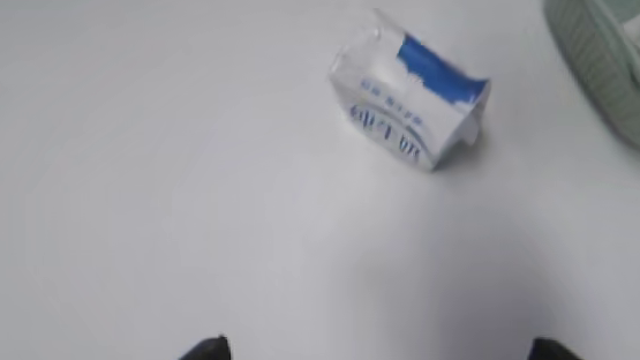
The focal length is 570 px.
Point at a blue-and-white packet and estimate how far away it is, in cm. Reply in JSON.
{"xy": [408, 90], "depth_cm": 24.7}
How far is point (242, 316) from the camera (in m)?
0.354
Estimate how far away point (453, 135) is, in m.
0.250
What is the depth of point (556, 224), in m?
0.345
